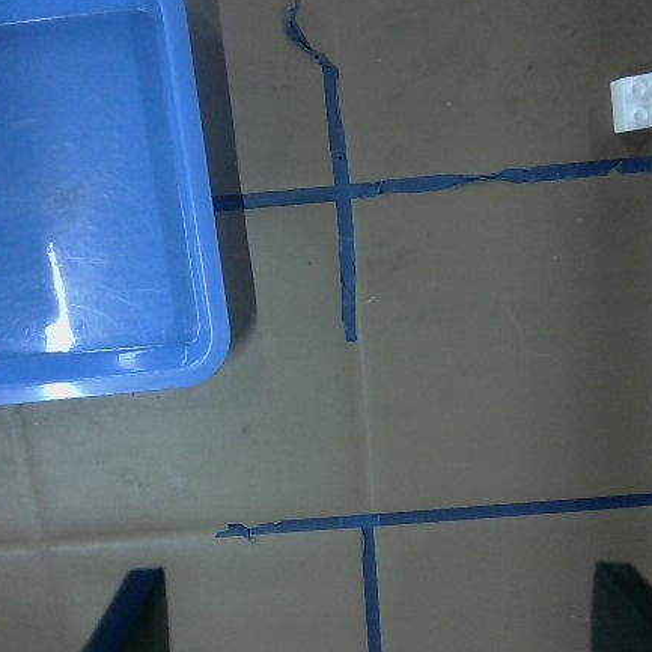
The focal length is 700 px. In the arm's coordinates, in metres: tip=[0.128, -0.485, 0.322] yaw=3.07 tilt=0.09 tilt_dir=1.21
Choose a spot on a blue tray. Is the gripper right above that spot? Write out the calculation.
Blue tray: at (27, 238)
Where the gripper would land: (354, 327)
Gap right in the picture: about -0.218 m
Gap up in the picture: about 0.066 m
Picture right, in the arm's axes = (cos(yaw), sin(yaw)) = (cos(3.07), sin(3.07)) = (-0.997, 0.072)
Picture up, in the arm's axes = (-sin(yaw), cos(yaw)) = (-0.072, -0.997)
Move = gap right * picture right + gap up * picture up = -0.218 * (-0.997, 0.072) + 0.066 * (-0.072, -0.997) = (0.213, -0.081) m
New position = tip + move = (0.128, -0.485) + (0.213, -0.081) = (0.341, -0.566) m
Distance to move = sqrt(0.213^2 + (-0.081)^2) = 0.228 m
Lined up (within 0.02 m)? 0.228 >= 0.02, so no
